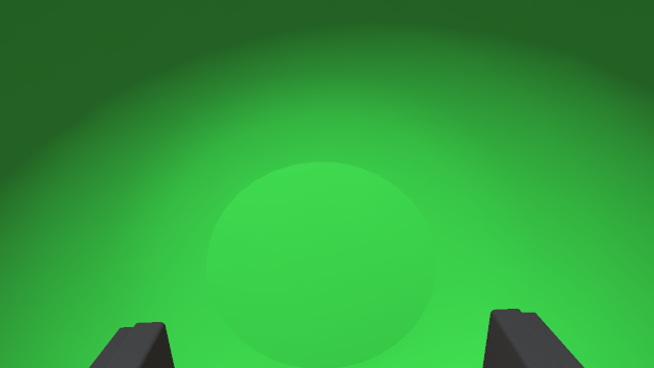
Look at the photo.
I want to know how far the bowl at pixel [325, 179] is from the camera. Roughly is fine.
The bowl at pixel [325, 179] appears at a camera distance of 12 cm.
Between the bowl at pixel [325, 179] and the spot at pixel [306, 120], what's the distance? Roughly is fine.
Going straight from the bowl at pixel [325, 179] to the spot at pixel [306, 120] covers 2 cm.
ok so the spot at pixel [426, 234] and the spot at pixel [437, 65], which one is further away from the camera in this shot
In terms of distance to the camera, between the spot at pixel [426, 234] and the spot at pixel [437, 65] the larger belongs to the spot at pixel [426, 234].
